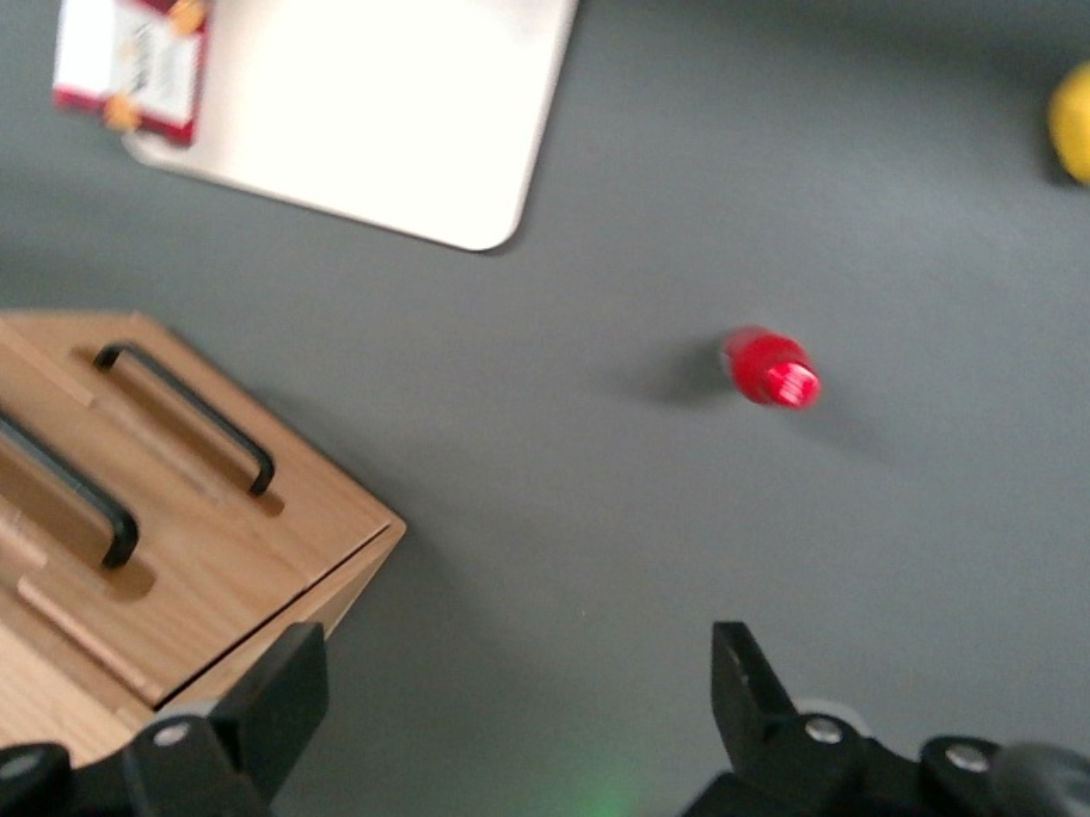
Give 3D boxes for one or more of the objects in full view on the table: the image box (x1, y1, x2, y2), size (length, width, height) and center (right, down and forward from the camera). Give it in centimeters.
red bottle: [722, 327, 821, 410]; [4.2, 4.0, 18.8]; [15.5, -3.6, 47.6] cm

